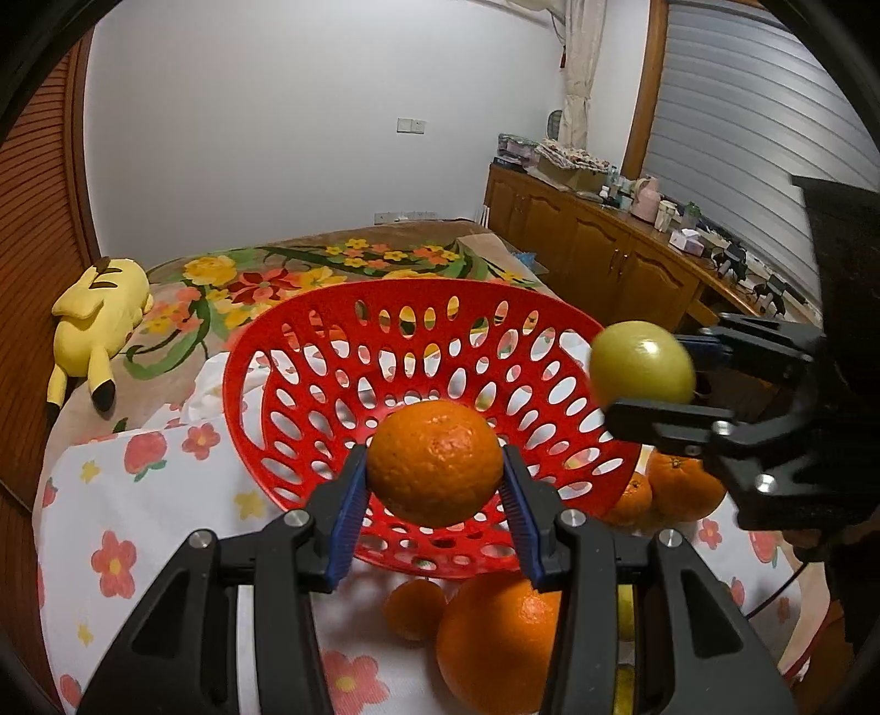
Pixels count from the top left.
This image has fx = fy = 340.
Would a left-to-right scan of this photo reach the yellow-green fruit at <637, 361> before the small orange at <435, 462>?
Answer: No
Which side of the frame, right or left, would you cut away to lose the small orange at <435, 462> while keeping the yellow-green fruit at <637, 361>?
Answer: Left
